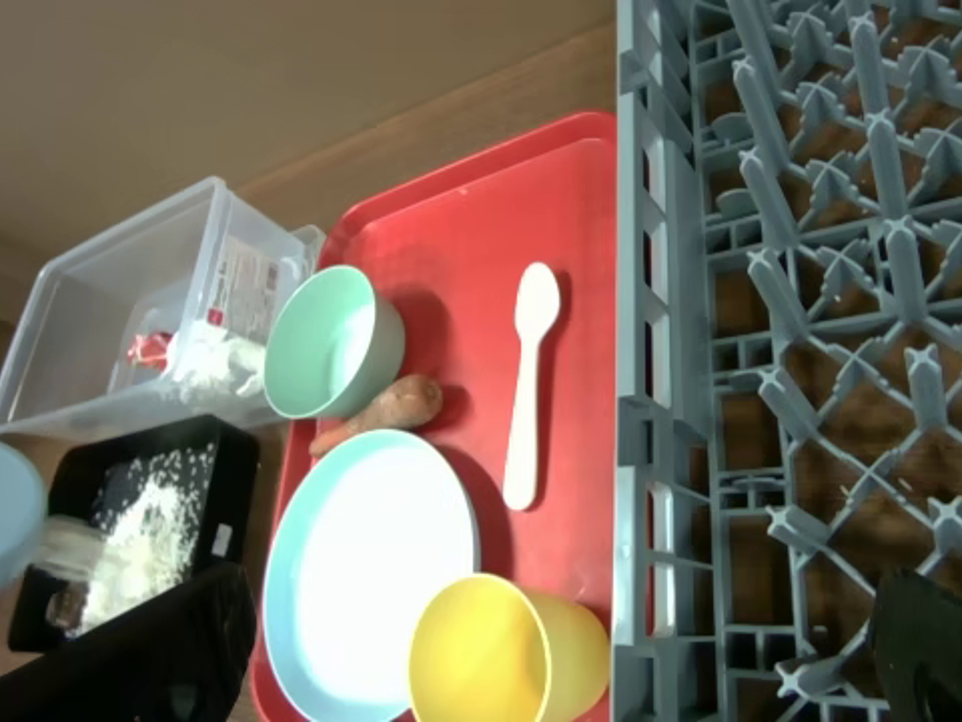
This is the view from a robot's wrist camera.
Please report the left/right offset of the spoon at pixel x=540, y=291 from the gripper. Give it in cm.
1.7 centimetres left
Is 20 centimetres more than the distance from the fingertips to the light-blue plate at pixel x=375, y=544?
A) Yes
B) No
B) No
Tell me which way, left or right, the TCP should go for the red tray at pixel x=445, y=237.
A) right
B) left
B) left
